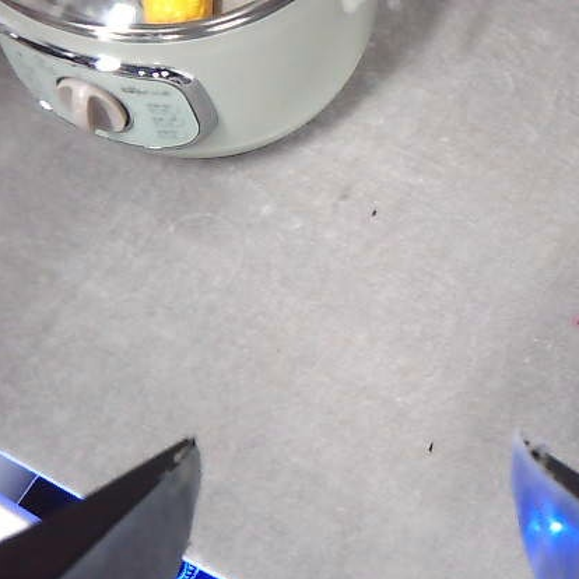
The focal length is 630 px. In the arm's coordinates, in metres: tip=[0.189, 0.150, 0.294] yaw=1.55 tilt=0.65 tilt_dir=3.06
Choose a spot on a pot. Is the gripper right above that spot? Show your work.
Pot: at (256, 86)
Going straight down, the gripper lands at: (339, 505)
Offset right in the image ≈ -0.056 m
Offset up in the image ≈ 0.230 m
Image right, in the arm's axes = (cos(yaw), sin(yaw)) = (cos(1.55), sin(1.55)) = (0.021, 1.000)
Image up, in the arm's axes = (-sin(yaw), cos(yaw)) = (-1.000, 0.021)
Move = offset right · image right + offset up · image up = -0.056 · (0.021, 1.000) + 0.230 · (-1.000, 0.021) = (-0.231, -0.051) m
New position = tip + move = (0.189, 0.150) + (-0.231, -0.051) = (-0.042, 0.099) m
Length of the move = √((-0.231)² + (-0.051)²) = 0.237 m
Lined up (within 0.02 m)? 0.237 ≥ 0.02, so no
